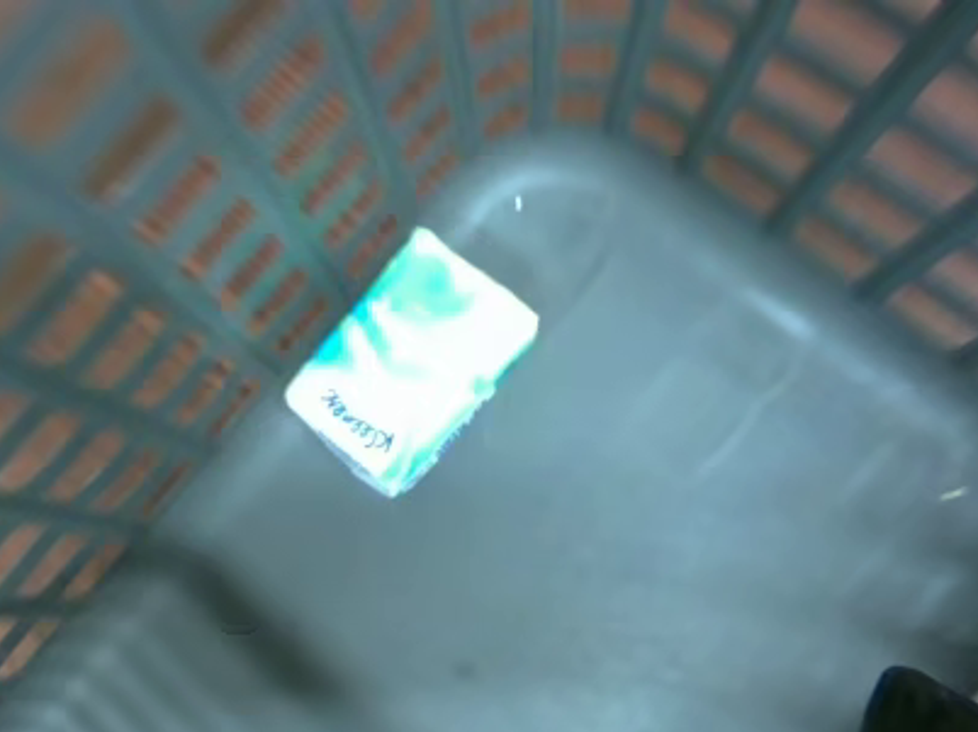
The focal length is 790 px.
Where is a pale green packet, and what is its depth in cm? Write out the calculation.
Location: (390, 387)
Opposite edges: (336, 454), (483, 275)
Span in pixels = sqrt((483 - 336)^2 + (454 - 275)^2) = 232 px
True span: about 7.5 cm
Depth = focal length * true span / span in pixels = 790 * 7.5 / 232 = 25.5 cm
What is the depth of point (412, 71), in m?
0.215
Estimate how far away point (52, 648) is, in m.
0.277
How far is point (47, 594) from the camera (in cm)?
25.4
